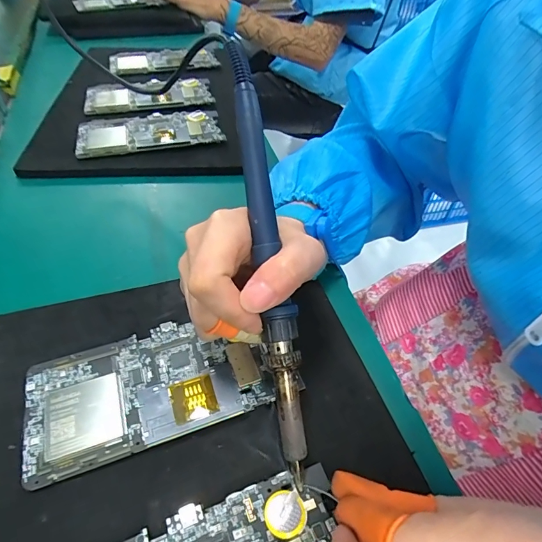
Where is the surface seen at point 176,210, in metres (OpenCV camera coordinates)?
(-0.098, -0.062, 0.388)

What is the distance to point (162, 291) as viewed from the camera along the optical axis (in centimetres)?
28.1

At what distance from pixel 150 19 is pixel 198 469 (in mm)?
745

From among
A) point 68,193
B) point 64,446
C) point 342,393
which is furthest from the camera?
point 68,193

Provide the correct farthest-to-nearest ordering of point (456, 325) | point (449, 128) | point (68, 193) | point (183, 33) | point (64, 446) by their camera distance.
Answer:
point (183, 33)
point (68, 193)
point (456, 325)
point (449, 128)
point (64, 446)

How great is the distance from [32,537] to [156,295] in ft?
0.492

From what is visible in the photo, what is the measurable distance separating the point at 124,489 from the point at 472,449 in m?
0.259

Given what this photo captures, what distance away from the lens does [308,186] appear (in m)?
0.290

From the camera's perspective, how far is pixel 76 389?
0.223 metres

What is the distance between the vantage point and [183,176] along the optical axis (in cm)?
39.5

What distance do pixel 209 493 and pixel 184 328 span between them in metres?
0.100

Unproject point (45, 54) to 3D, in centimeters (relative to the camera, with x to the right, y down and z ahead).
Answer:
(-36.8, -35.3, 61.3)

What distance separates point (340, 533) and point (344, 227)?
0.201 m

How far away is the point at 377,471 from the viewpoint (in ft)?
0.682

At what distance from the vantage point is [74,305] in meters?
0.269

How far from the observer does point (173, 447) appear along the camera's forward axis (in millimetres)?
210

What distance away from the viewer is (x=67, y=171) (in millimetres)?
376

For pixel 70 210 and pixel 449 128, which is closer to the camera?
pixel 449 128

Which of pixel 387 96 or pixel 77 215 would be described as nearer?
pixel 387 96

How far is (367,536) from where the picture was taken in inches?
5.63

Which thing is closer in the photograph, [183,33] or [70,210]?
[70,210]

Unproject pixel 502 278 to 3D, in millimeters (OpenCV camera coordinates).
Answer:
(152, 5, 246)

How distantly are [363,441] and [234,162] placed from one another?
0.292m
